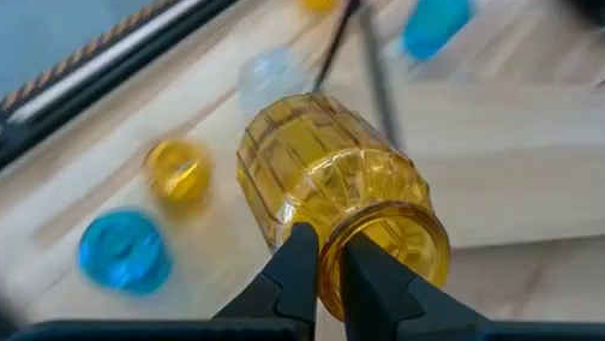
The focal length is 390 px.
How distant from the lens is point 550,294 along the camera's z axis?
45.1cm

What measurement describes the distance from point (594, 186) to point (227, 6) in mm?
508

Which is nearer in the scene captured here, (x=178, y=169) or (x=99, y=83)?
(x=178, y=169)

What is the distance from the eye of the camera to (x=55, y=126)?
40.2 centimetres

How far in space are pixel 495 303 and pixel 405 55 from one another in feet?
1.09

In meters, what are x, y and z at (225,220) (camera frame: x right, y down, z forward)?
(-0.081, 0.052, 0.406)

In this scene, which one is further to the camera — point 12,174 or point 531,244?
point 531,244

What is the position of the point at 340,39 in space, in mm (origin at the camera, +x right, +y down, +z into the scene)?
(51, -177, 529)

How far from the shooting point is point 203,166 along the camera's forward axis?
1.101ft

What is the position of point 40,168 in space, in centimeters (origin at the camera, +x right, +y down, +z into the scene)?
(-26.6, -0.2, 38.6)

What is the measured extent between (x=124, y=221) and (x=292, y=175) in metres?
0.23

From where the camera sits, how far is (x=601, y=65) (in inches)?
24.30

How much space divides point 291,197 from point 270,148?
2.9cm

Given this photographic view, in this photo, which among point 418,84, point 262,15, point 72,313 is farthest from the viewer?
point 262,15

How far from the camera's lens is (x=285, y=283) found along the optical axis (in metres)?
0.07

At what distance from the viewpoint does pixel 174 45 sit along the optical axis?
0.47 m

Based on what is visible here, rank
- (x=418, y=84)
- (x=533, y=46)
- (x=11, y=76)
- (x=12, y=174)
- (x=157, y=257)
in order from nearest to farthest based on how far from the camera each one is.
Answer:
1. (x=157, y=257)
2. (x=12, y=174)
3. (x=418, y=84)
4. (x=533, y=46)
5. (x=11, y=76)

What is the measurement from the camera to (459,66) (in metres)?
0.55

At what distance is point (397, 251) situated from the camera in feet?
0.37

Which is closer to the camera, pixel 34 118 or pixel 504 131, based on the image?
pixel 34 118

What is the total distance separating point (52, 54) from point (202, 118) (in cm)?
122.2

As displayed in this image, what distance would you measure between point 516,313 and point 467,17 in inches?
13.89

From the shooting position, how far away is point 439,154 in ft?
1.44
